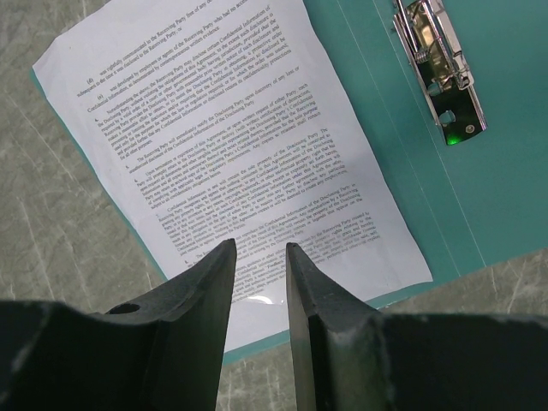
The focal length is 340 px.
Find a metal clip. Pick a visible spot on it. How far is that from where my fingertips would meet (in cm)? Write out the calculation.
Where the fingertips would meet: pixel (259, 247), depth ≈ 14.9 cm
Metal clip: pixel (425, 30), depth ≈ 21.7 cm
Forward = object depth - fingertip depth = 21.7 - 14.9 = 6.8 cm
Right of the fingertips ≈ 10.5 cm
Down from the fingertips ≈ -13.4 cm
Distance = √(forward² + right² + down²) = √(6.8² + 10.5² + (-13.4)²) = 18.3 cm
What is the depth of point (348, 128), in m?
0.24
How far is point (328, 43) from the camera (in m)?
0.23
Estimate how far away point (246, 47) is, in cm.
23.6
